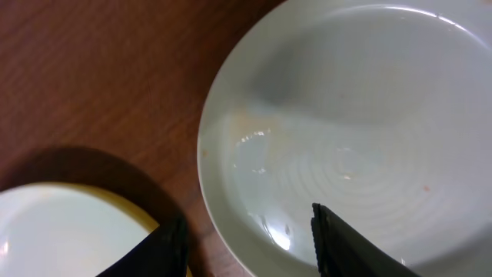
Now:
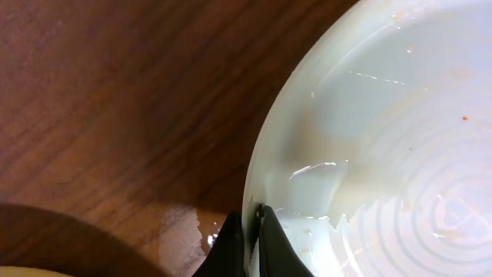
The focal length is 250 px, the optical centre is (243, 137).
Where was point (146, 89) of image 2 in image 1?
[174, 82]
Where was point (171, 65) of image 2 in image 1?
[189, 67]
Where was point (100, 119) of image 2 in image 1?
[146, 98]
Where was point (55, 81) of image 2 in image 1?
[124, 75]
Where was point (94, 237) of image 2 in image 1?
[136, 172]
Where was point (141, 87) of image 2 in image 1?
[171, 80]
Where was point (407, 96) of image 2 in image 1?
[333, 92]
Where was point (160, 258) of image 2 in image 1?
[174, 190]
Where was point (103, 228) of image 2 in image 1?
[142, 167]
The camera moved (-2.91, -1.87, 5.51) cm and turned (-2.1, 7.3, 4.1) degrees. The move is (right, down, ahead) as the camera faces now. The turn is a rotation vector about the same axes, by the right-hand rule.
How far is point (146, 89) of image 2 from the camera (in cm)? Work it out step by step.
Same point in image 1: (174, 82)
Lens distortion: small
With the camera's turn undone = (174, 82) rotated by (2.1, -7.3, -4.1) degrees = (133, 76)
Parallax in x = 133 - 146 = -13 px
Pixels from centre = 133 - 243 = -110 px
Depth = (focal length * move right - pixels from centre * move ahead) / parallax = (250 * (-2.91) - (-110) * 5.51) / (-13) = (-727.5 - (-606.1)) / (-13) = -121.4 / (-13) = 9.3 cm
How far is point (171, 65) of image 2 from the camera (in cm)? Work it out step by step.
Same point in image 1: (189, 67)
Lens distortion: small
With the camera's turn undone = (189, 67) rotated by (2.1, -7.3, -4.1) degrees = (148, 60)
Parallax in x = 148 - 171 = -23 px
Pixels from centre = 148 - 243 = -95 px
Depth = (focal length * move right - pixels from centre * move ahead) / parallax = (250 * (-2.91) - (-95) * 5.51) / (-23) = (-727.5 - (-523.45)) / (-23) = -204.05 / (-23) = 8.9 cm
